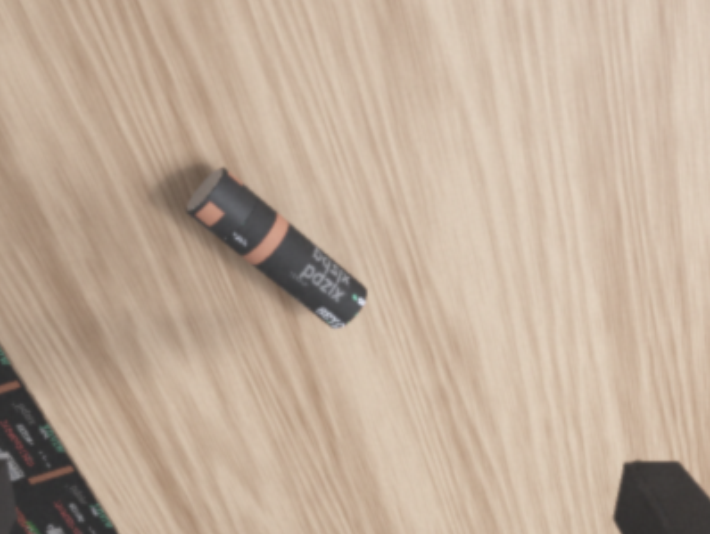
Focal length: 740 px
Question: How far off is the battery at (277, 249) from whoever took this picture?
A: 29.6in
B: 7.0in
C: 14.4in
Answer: B

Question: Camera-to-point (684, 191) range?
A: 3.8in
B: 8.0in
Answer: B

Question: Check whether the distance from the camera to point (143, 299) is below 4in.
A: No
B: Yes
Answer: A

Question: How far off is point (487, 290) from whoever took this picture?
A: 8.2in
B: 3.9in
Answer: A

